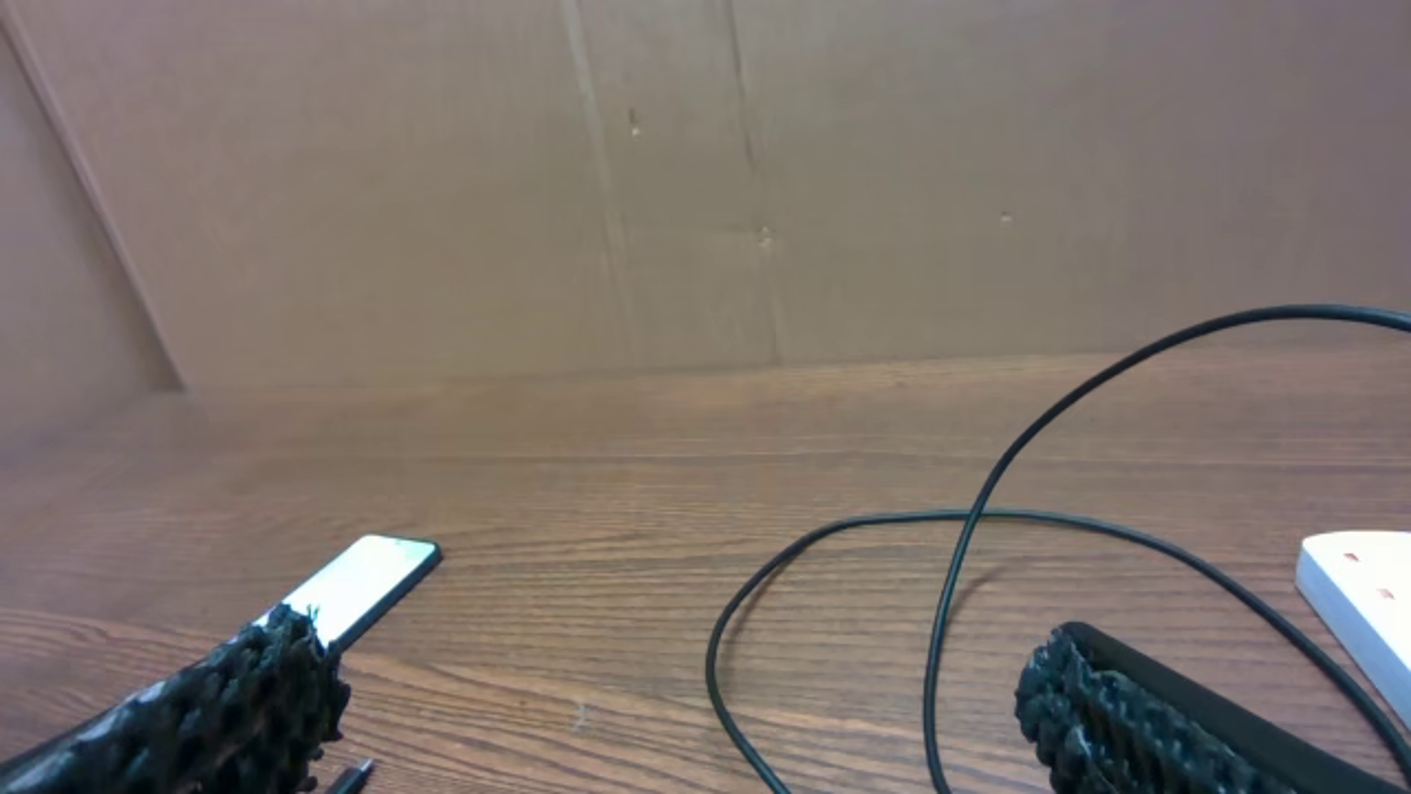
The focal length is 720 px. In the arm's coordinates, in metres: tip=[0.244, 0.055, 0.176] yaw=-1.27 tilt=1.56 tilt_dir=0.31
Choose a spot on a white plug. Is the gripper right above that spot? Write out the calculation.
White plug: pixel (1354, 563)
Going straight down, the gripper lands: below the picture
Offset right in the picture ≈ 0.243 m
Offset up in the picture ≈ 0.165 m
Picture right, in the arm's axes = (cos(yaw), sin(yaw)) = (cos(-1.27), sin(-1.27)) = (0.296, -0.955)
Picture up, in the arm's axes = (-sin(yaw), cos(yaw)) = (0.955, 0.296)
Move = offset right * picture right + offset up * picture up = 0.243 * (0.296, -0.955) + 0.165 * (0.955, 0.296) = (0.230, -0.183) m
Target = tip + move = (0.244, 0.055) + (0.230, -0.183) = (0.474, -0.128) m
Length of the move = sqrt(0.230^2 + (-0.183)^2) = 0.294 m
Lined up (within 0.02 m)? 0.294 >= 0.02, so no
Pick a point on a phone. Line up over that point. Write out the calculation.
Phone: pixel (356, 587)
Going straight down, the gripper lands: below the picture
Offset right in the picture ≈ -0.252 m
Offset up in the picture ≈ 0.275 m
Picture right, in the arm's axes = (cos(yaw), sin(yaw)) = (cos(-1.27), sin(-1.27)) = (0.296, -0.955)
Picture up, in the arm's axes = (-sin(yaw), cos(yaw)) = (0.955, 0.296)
Move = offset right * picture right + offset up * picture up = -0.252 * (0.296, -0.955) + 0.275 * (0.955, 0.296) = (0.188, 0.322) m
Target = tip + move = (0.244, 0.055) + (0.188, 0.322) = (0.432, 0.377) m
Length of the move = sqrt(0.188^2 + 0.322^2) = 0.373 m
Already lined up (within 0.02 m)? 0.373 >= 0.02, so no
